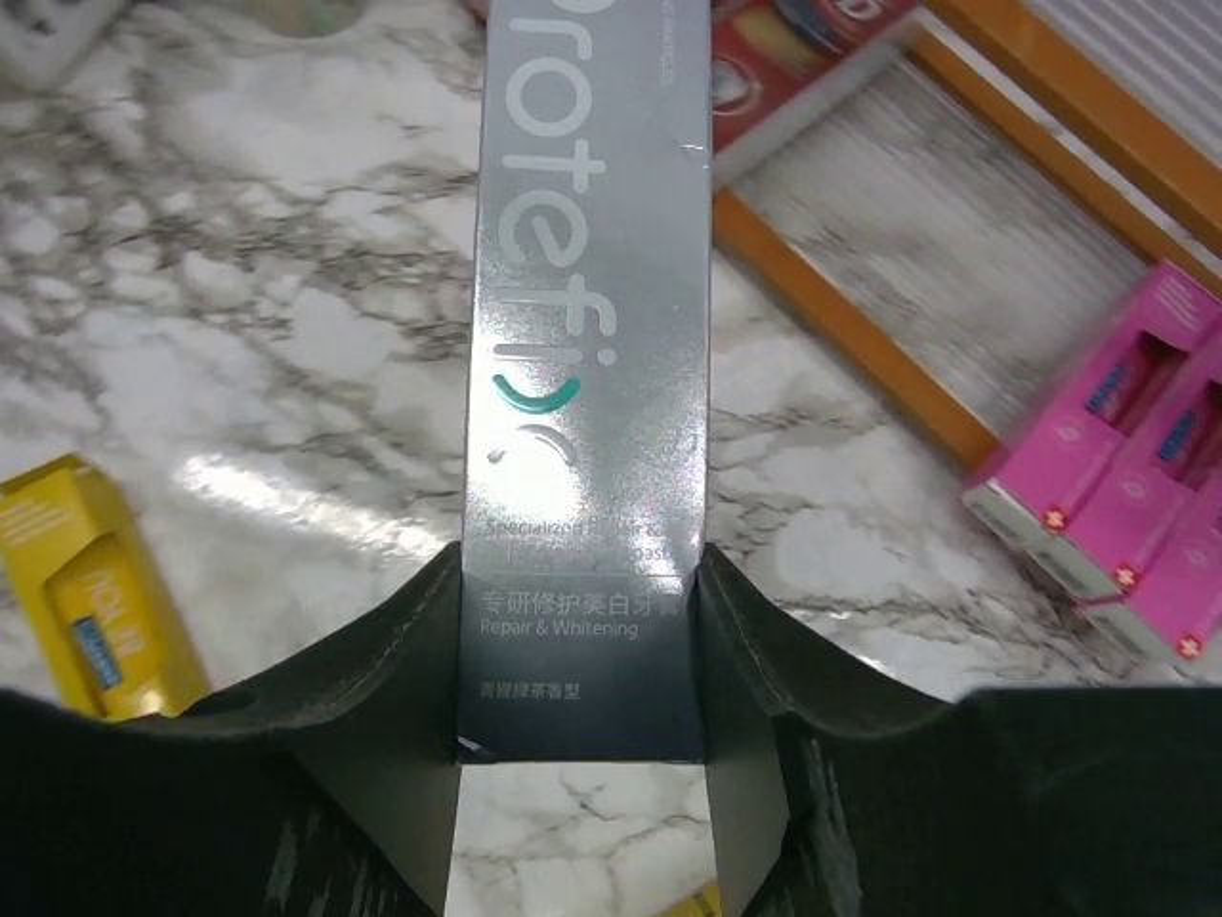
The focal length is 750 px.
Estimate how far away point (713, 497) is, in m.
0.368
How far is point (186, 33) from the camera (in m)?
0.402
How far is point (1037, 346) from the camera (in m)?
0.401
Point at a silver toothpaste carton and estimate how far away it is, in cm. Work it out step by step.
Position in the image: (587, 400)
Endpoints: (470, 378), (707, 382)
Size in the image = √((707 − 470)² + (382 − 378)²) = 237 px
Actual size ≈ 4.2 cm
Distance = focal length × actual size / size in the image = 750 × 4.2 / 237 = 13.3 cm
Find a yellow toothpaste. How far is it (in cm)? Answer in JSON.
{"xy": [90, 591], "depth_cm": 30.6}
